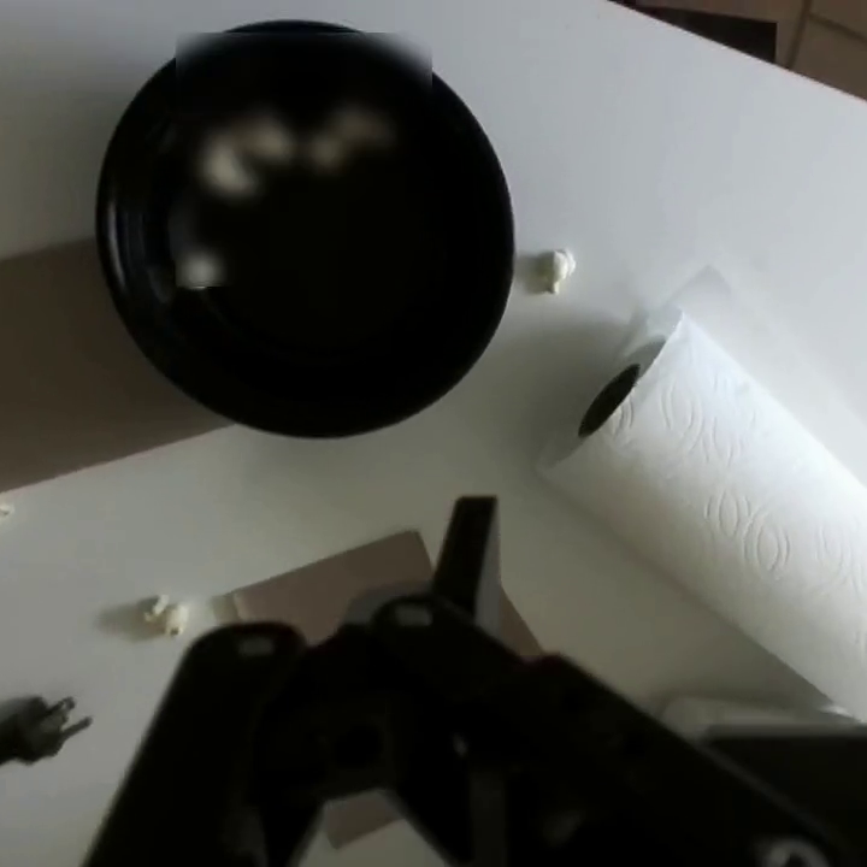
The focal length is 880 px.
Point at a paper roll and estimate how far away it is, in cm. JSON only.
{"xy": [812, 542], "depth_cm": 44.3}
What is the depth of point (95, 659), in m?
0.459
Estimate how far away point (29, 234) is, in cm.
41.8
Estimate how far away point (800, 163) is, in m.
0.498
